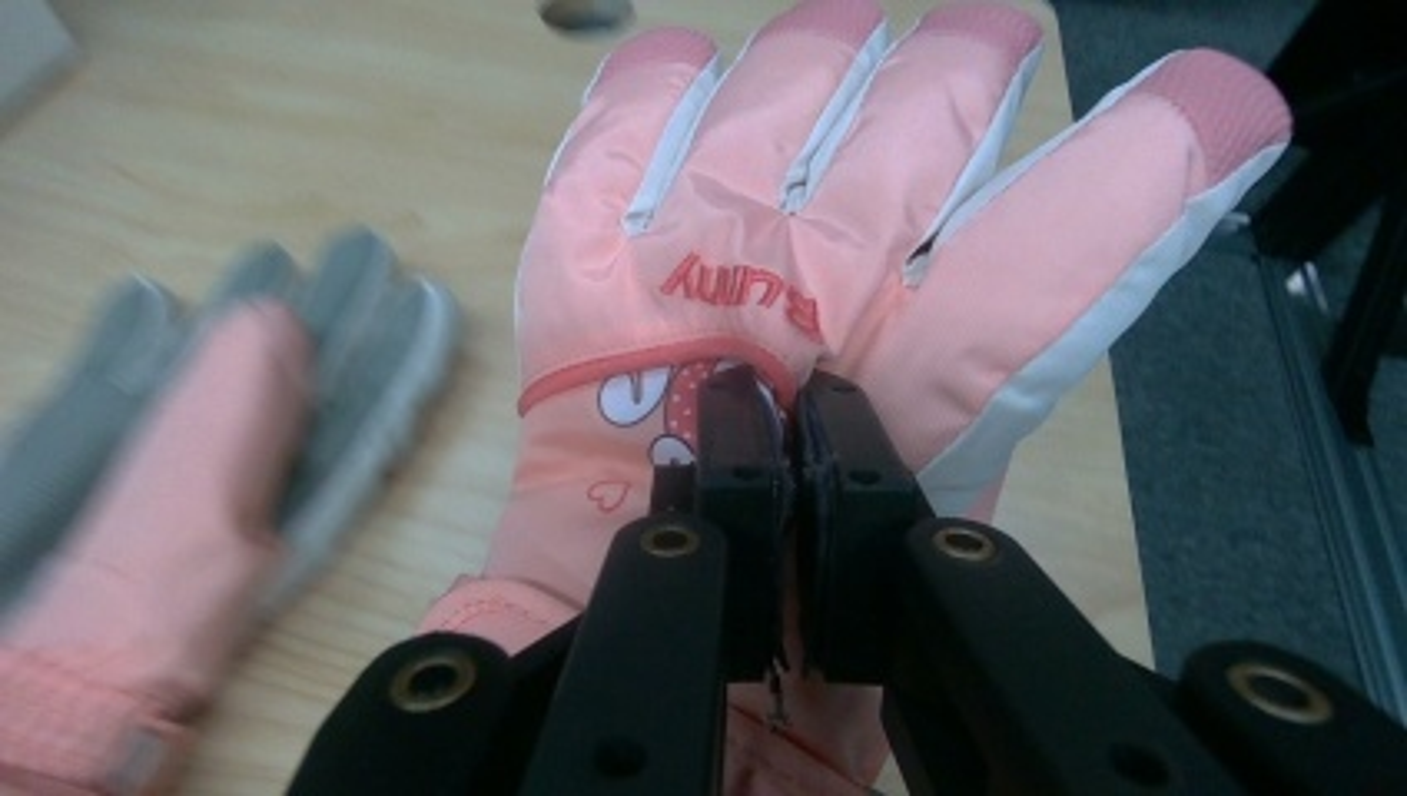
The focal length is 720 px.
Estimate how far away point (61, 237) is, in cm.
27.9
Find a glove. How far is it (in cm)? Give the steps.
Pixel: (267, 439)
Endpoints: (106, 451), (300, 590)
Size in pixels = √((300 - 106)² + (590 - 451)²) = 239 px
Physical size ≈ 6.5 cm
Distance from the camera = focal length · physical size / size in pixels = 720 · 6.5 / 239 = 19.6 cm
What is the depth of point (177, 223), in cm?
28.6
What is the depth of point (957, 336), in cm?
11.6
